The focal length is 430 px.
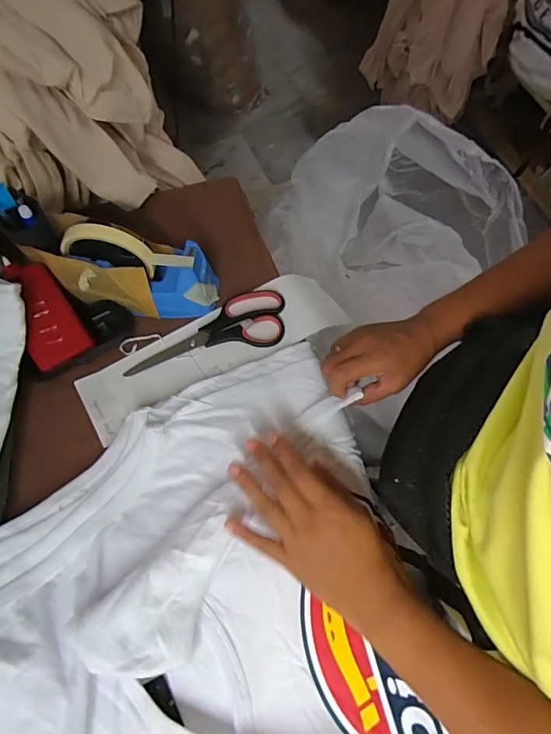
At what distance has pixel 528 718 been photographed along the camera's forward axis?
0.259 metres

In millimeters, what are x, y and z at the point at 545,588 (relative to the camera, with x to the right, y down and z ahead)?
(143, 117, 229)

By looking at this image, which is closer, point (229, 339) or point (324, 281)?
point (229, 339)

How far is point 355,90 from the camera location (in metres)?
1.693

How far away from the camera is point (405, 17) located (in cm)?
116.2

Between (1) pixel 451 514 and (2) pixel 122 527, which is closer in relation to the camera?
(1) pixel 451 514

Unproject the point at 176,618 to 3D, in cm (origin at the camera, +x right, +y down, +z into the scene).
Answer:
(-7.7, 19.6, 33.8)

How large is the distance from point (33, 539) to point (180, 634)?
0.159 meters

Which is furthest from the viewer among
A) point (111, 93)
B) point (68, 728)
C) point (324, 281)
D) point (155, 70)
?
point (155, 70)

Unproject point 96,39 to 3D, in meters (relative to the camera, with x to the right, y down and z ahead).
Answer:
(-0.172, -0.316, 0.418)

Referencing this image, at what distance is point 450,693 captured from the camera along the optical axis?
0.903 ft

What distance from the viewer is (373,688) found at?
0.343m

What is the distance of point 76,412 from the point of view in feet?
1.458

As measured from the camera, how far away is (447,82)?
46.75 inches

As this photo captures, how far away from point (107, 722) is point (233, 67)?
71.39 inches

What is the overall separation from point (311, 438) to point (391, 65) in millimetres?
1311

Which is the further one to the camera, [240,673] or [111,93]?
[111,93]

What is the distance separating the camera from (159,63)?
4.673 feet

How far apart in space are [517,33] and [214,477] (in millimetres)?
1252

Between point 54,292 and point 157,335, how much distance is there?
11.2 centimetres

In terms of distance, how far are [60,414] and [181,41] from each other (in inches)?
56.65

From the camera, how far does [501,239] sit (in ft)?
2.579

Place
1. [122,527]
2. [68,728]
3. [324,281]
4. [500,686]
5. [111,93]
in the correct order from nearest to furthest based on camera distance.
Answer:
[500,686]
[68,728]
[122,527]
[111,93]
[324,281]
